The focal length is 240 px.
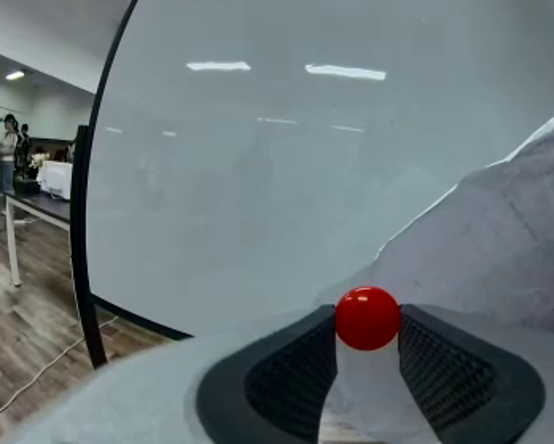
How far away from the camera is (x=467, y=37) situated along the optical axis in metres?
0.211

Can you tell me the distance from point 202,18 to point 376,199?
408 mm

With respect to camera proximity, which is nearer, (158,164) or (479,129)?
(479,129)

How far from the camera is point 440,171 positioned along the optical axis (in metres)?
0.249

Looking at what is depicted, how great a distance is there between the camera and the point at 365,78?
0.270 m

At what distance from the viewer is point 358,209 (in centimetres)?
28.9

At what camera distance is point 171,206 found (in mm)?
382

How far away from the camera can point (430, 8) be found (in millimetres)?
223

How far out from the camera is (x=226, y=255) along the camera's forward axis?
0.361 meters

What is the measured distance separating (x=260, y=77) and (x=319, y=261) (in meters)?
0.269

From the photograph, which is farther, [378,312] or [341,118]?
[341,118]

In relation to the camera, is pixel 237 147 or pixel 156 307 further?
pixel 156 307

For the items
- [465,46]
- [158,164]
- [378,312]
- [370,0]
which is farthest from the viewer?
[158,164]

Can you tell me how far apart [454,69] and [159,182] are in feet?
1.543

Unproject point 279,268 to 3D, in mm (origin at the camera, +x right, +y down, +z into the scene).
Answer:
(2, 63, 338)

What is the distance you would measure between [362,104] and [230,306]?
1.129 ft

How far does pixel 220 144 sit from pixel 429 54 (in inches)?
12.72

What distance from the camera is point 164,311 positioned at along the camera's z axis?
416 mm

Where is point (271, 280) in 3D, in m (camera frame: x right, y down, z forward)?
(-0.009, 0.082, 0.345)

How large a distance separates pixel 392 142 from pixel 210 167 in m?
0.253

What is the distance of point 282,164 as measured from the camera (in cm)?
31.9

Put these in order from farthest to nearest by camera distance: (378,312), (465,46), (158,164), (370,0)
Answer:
(158,164) → (370,0) → (465,46) → (378,312)

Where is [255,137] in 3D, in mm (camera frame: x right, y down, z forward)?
(-33, -113, 327)
